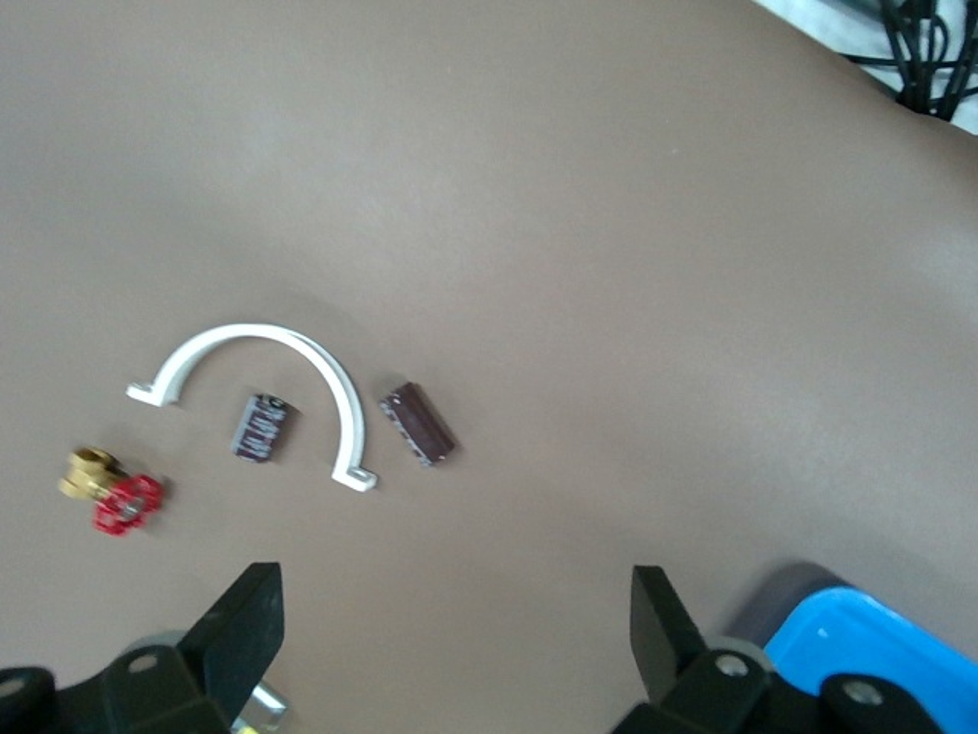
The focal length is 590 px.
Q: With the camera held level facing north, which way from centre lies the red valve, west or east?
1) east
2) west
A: 2
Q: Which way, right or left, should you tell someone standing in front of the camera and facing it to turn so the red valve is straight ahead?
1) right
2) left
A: 1
